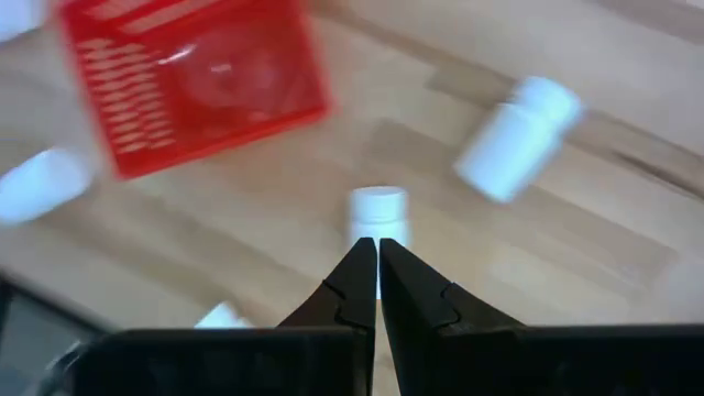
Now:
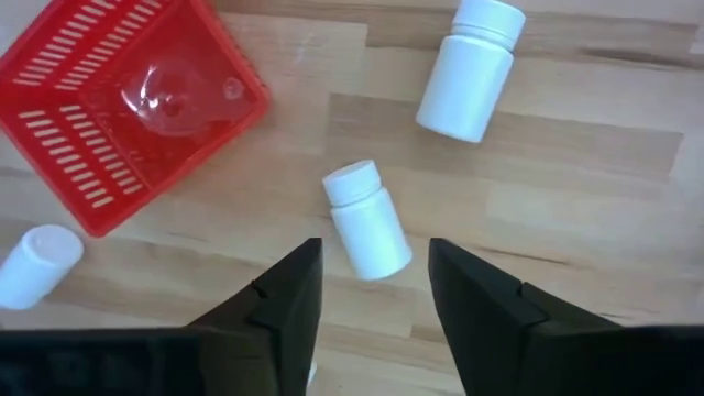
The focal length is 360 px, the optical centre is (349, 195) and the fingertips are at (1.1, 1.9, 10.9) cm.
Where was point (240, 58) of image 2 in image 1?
[312, 60]
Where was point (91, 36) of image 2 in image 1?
out of view
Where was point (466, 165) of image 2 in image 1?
[487, 221]
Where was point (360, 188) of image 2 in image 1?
[386, 212]
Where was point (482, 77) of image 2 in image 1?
[525, 149]
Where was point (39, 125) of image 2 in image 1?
[98, 56]
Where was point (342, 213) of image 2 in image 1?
[361, 230]
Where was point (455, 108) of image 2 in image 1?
[494, 168]
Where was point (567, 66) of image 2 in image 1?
[598, 162]
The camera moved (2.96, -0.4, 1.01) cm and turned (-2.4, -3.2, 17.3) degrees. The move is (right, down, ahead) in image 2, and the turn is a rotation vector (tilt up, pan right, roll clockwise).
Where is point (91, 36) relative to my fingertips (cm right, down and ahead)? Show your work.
Match in image 1: out of view, so can't triangulate
Estimated depth ≈ 21.9 cm
Right of the camera ≈ -15.9 cm
Down from the camera ≈ -9.8 cm
From the fingertips = (right, down, depth) - fingertips = (-15.9, -9.8, 21.9) - (1.1, 1.9, 10.9) = (-17.0, -11.7, 11.0) cm
Is that point where the fingertips would close? no
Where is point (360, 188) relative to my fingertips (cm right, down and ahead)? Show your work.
Match in image 1: (386, 212)
Lens distortion: small
Without the rotation = (386, 212) rotated by (2.4, 3.2, -17.3) degrees = (407, 182)
Disparity in x = 407 - 360 = 47 px
Pixels from centre = 407 - 349 = 58 px
Depth = (focal length × move right - pixels from centre × move ahead) / disparity = (360 × 2.96 - 58 × 1.01) / 47 = (1065.6 - 58.58) / 47 = 1007.02 / 47 = 21.4 cm
Right of the camera = (x - centre x) × depth / focal length = (360 - 349) × 21.4 / 360 = 0.7 cm
Down from the camera = (y - centre y) × depth / focal length = (188 - 195) × 21.4 / 360 = -0.4 cm
From the fingertips = (right, down, depth) - fingertips = (0.7, -0.4, 21.4) - (1.1, 1.9, 10.9) = (-0.4, -2.3, 10.5) cm
Is that point where the fingertips would close? no
